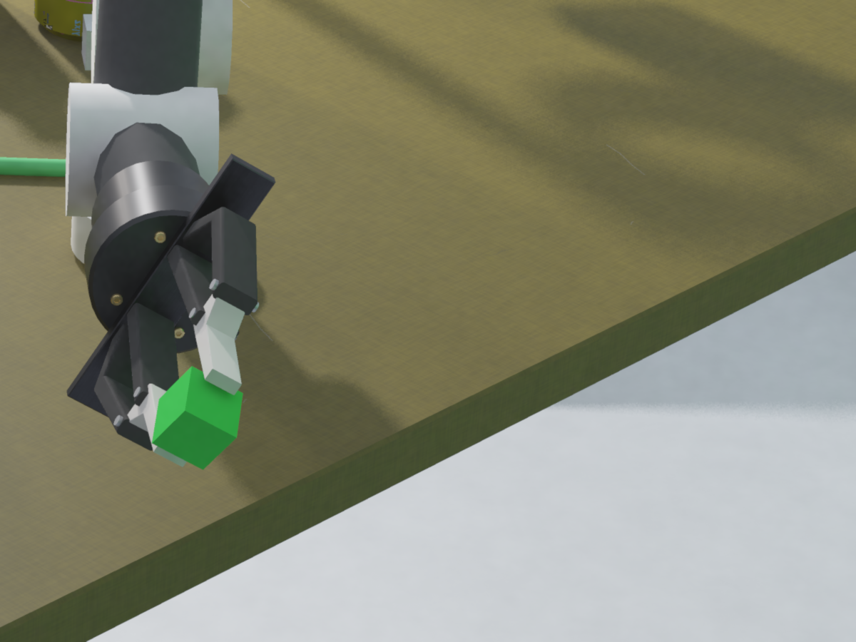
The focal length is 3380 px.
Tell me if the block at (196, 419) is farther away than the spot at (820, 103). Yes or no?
No
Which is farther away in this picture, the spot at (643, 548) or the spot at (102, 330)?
The spot at (643, 548)
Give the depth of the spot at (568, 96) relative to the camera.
Around 198 centimeters
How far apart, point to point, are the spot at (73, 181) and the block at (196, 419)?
Around 25 centimeters
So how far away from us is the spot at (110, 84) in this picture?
Around 154 centimeters
